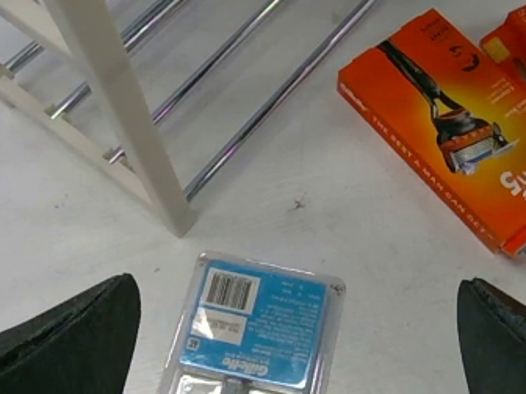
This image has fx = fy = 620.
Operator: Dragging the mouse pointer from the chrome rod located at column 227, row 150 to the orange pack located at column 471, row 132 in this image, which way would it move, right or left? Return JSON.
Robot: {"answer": "right"}
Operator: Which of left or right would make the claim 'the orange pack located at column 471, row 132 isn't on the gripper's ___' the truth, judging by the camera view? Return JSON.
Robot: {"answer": "left"}
